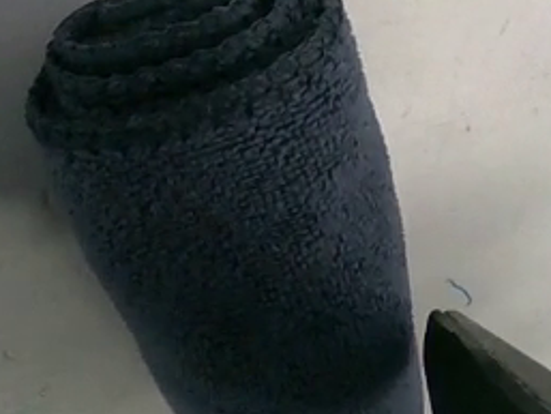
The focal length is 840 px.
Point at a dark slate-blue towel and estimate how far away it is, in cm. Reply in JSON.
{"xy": [202, 119], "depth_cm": 11.2}
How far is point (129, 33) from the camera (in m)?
0.123
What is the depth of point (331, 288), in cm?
13.1
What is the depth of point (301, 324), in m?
0.133
